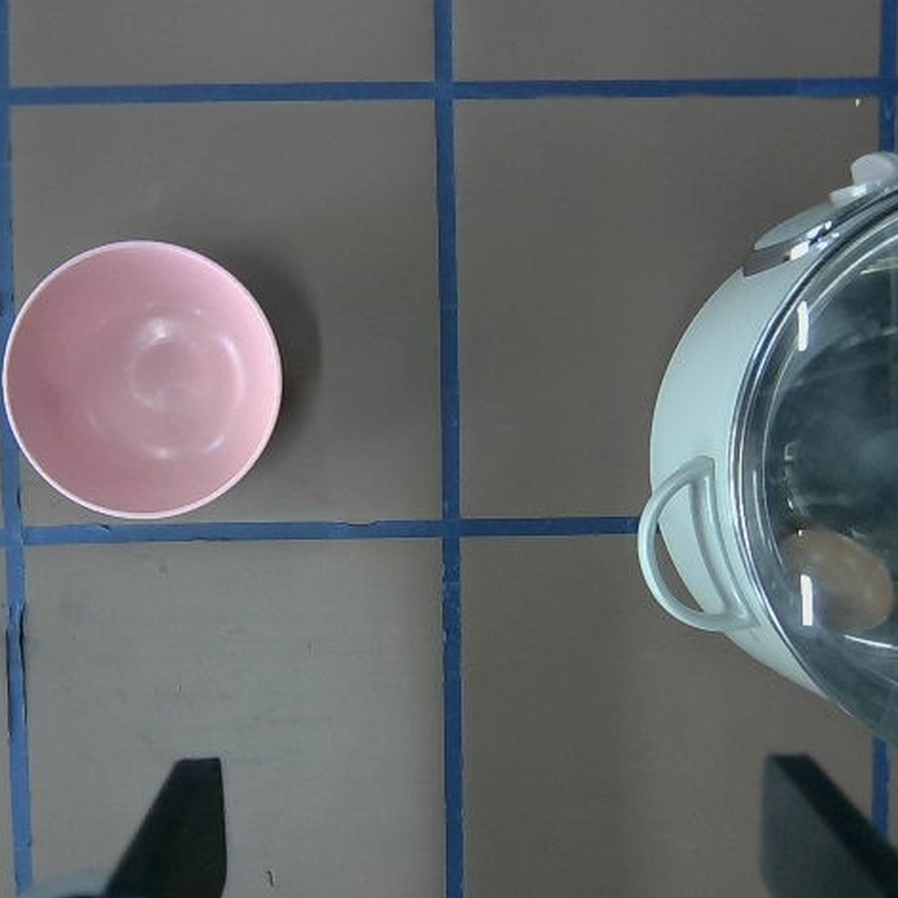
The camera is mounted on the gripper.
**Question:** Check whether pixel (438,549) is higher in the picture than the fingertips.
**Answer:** Yes.

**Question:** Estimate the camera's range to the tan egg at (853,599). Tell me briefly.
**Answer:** That's 41.9 centimetres.

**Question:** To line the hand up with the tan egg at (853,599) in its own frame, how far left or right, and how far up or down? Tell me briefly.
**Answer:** Move 19.4 centimetres right and 3.6 centimetres down.

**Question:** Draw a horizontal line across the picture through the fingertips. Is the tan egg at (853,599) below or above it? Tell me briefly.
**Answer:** In the picture, the tan egg at (853,599) is above the fingertips.

